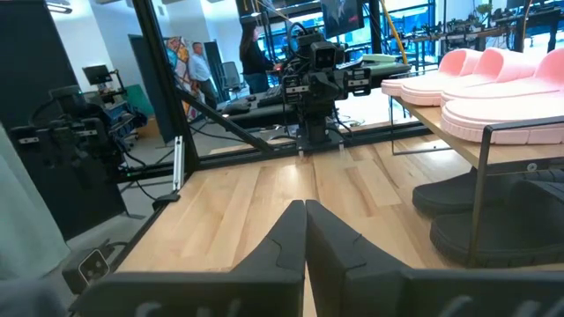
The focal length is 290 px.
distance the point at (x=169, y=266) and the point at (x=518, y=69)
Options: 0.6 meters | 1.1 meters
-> 0.6 meters
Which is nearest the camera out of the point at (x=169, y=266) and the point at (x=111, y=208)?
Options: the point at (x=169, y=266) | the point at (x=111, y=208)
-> the point at (x=169, y=266)
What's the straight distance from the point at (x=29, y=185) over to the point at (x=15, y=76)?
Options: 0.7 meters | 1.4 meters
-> 0.7 meters
